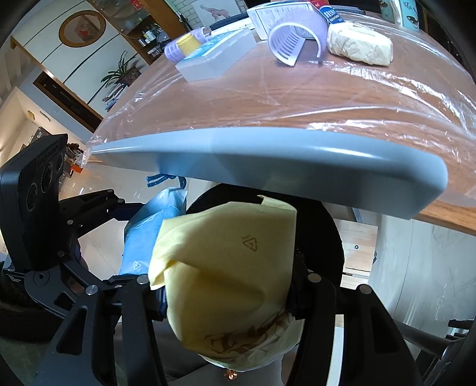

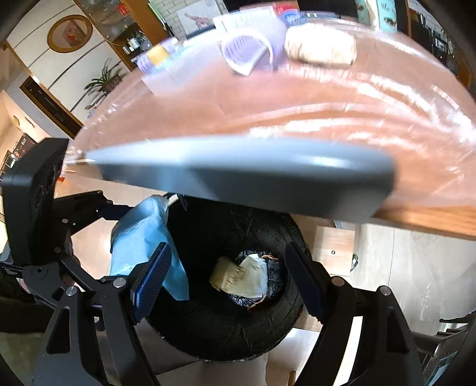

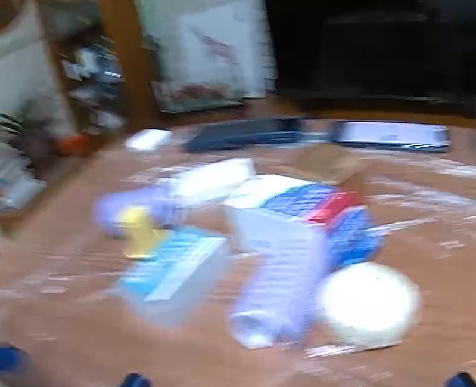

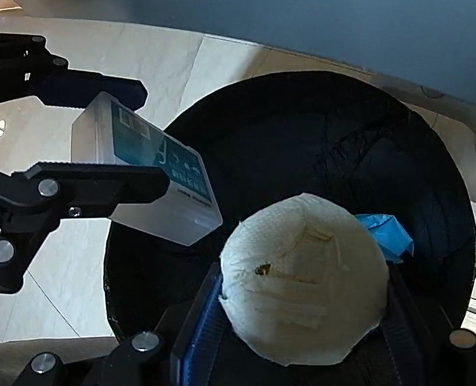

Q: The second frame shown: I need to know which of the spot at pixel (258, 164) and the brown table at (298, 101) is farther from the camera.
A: The brown table at (298, 101).
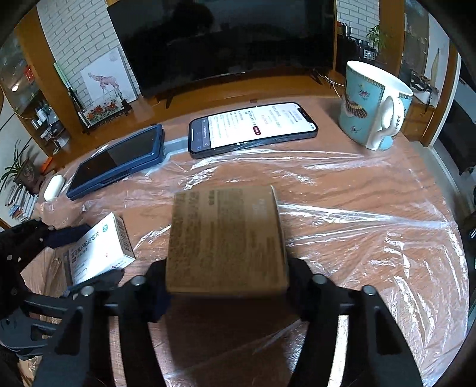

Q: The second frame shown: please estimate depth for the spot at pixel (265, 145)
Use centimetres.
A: Approximately 6.3 cm.
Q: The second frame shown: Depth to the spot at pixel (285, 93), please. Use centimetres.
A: Approximately 10.0 cm.
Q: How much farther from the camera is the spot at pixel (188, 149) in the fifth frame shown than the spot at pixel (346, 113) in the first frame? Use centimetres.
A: 11.3 cm.
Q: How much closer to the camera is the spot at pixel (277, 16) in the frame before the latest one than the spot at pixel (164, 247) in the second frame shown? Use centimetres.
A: 3.0 cm.
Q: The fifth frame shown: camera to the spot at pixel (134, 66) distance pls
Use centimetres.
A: Approximately 72.7 cm.
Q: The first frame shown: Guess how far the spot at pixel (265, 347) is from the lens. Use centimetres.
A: Approximately 6.3 cm.
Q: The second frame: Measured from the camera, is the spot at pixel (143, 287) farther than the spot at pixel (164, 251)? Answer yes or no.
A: No.
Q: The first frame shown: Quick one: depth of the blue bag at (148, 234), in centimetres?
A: Approximately 13.2 cm.
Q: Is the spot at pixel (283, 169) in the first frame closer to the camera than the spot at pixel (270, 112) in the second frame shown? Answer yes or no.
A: Yes.
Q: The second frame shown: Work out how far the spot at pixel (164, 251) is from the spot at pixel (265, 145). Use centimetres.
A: Approximately 8.5 cm.
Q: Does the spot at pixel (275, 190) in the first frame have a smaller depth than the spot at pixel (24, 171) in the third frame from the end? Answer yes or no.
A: Yes.
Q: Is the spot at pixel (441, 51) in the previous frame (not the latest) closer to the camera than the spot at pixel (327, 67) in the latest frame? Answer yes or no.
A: Yes.
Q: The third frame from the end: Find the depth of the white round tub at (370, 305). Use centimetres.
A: Approximately 19.2 cm.
